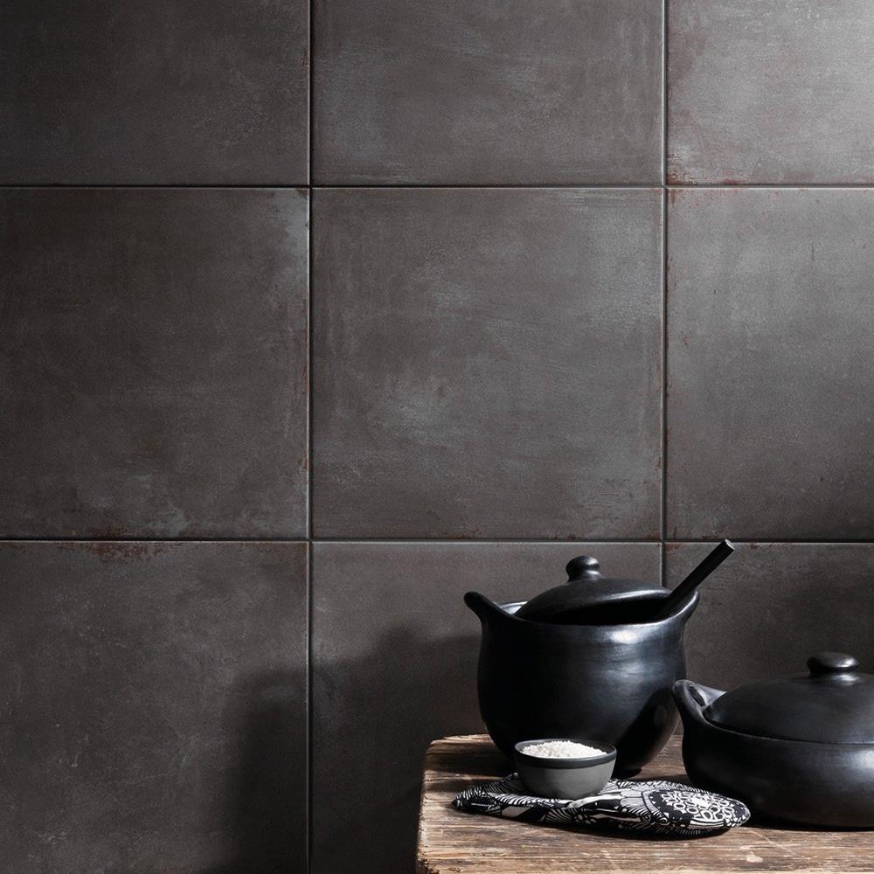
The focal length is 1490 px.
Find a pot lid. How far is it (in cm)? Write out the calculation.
Pixel: (584, 592)
Edges: (517, 611), (655, 583)
Apparent size = √((655 - 517)² + (611 - 583)²) = 141 px
Physical size ≈ 16.3 cm
Depth = focal length · physical size / apparent size = 1490 · 16.3 / 141 = 172.2 cm
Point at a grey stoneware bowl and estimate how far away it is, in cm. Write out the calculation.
Pixel: (565, 771)
Edges: (516, 769), (612, 772)
Apparent size = √((612 - 516)² + (772 - 769)²) = 96 px
Physical size ≈ 10.1 cm
Depth = focal length · physical size / apparent size = 1490 · 10.1 / 96 = 156.8 cm
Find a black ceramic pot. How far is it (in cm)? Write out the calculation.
Pixel: (583, 669)
Edges: (478, 670), (684, 667)
Apparent size = √((684 - 478)² + (670 - 667)²) = 206 px
Physical size ≈ 23.3 cm
Depth = focal length · physical size / apparent size = 1490 · 23.3 / 206 = 168.5 cm
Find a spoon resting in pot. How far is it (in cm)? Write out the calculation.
Pixel: (692, 581)
Edges: (652, 621), (731, 543)
Apparent size = √((731 - 652)² + (621 - 543)²) = 111 px
Physical size ≈ 12.9 cm
Depth = focal length · physical size / apparent size = 1490 · 12.9 / 111 = 173.2 cm
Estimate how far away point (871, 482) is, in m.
1.973
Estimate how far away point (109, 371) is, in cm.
199.2
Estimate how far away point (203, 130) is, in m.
1.994
